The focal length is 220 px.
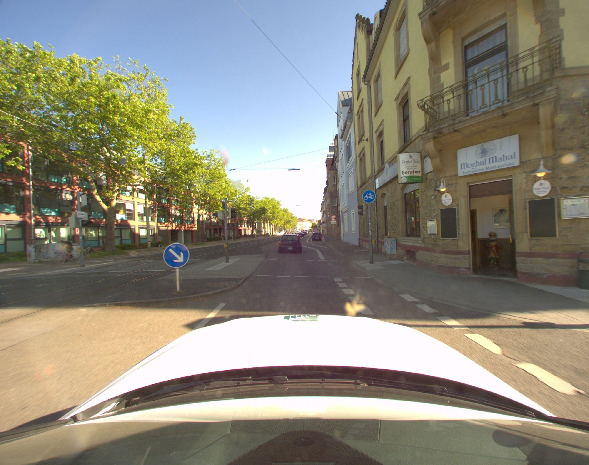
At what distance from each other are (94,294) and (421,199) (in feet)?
35.2

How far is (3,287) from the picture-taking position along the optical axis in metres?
7.20

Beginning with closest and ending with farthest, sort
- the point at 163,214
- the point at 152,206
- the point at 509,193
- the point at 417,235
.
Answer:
the point at 509,193, the point at 417,235, the point at 152,206, the point at 163,214

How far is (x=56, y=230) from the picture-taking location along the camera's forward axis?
2144cm

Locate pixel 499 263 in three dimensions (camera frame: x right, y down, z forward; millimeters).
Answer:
(6869, 1072, 7530)

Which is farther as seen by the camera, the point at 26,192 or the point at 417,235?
the point at 26,192

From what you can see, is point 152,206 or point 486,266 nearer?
point 486,266

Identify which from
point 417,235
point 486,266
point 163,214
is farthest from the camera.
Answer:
point 163,214

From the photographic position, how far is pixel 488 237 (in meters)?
7.80

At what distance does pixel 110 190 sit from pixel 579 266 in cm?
3328

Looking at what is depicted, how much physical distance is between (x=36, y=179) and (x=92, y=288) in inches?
900

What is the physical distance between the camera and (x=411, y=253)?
970 centimetres

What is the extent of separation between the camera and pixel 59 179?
71.0 ft

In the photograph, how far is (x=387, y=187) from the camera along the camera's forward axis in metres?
12.1

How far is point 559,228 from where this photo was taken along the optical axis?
17.5 feet

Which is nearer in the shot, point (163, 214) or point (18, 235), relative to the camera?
point (18, 235)

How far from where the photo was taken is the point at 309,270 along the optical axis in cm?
909

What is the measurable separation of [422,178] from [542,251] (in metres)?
3.77

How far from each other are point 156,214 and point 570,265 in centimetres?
4140

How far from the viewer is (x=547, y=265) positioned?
5418 mm

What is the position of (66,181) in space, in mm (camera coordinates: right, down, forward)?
(-23481, -4972, 22266)

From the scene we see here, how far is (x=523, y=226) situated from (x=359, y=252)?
980 centimetres

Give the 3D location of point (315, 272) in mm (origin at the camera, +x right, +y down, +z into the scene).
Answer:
(663, 1588, 8507)
